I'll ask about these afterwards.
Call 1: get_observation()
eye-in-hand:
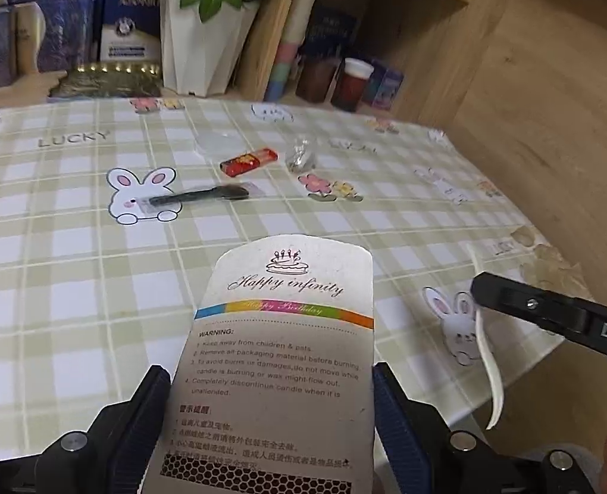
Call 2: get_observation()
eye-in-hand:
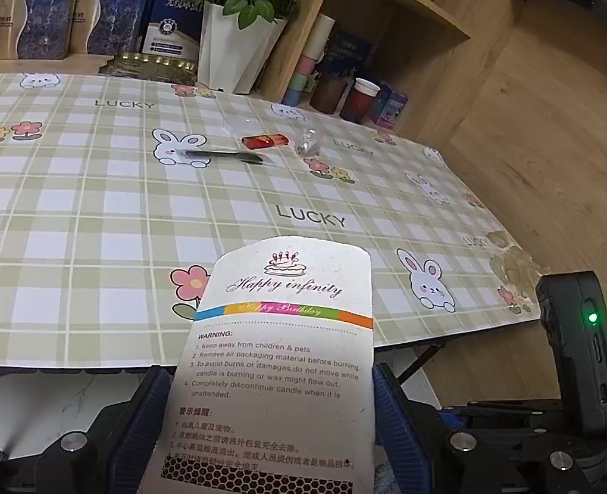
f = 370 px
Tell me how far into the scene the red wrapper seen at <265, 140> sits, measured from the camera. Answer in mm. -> 520 millimetres.
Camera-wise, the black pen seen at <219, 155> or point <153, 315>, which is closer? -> Point <153, 315>.
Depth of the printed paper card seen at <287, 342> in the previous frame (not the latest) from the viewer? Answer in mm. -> 115 millimetres.
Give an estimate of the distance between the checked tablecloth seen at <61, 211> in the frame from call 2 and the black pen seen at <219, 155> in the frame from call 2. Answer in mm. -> 219 millimetres.
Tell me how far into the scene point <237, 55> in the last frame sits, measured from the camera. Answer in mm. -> 664 millimetres.
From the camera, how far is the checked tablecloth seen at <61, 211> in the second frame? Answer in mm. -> 275 millimetres.
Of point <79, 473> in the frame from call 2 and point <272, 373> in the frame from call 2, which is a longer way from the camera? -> Point <272, 373> in the frame from call 2.
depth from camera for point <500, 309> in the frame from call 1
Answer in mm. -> 178 millimetres.
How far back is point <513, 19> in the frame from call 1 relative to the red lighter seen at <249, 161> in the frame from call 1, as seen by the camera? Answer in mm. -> 230 millimetres.
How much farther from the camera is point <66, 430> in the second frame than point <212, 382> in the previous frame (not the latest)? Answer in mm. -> 412 millimetres.
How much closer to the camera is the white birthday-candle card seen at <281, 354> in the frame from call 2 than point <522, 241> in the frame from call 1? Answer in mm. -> 443 millimetres.
